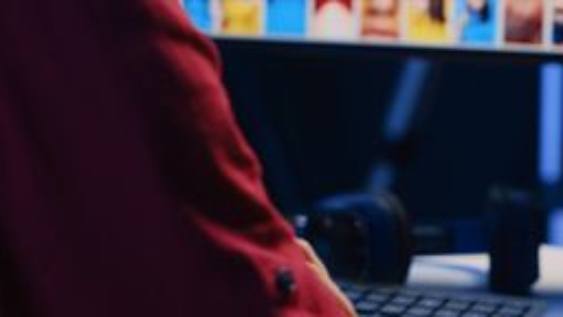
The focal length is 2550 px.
Before I go further, how long is the headphone ear cup at [513, 241]? No need to be exact.
Answer: about 8 centimeters
How far into the scene is the headphone ear cup at [513, 241], counting from the camera? No need to be exact.
Answer: about 186 centimeters
Report the depth value at the over-ear headphone at [394, 238]. No need to be exact.
Answer: about 185 centimeters
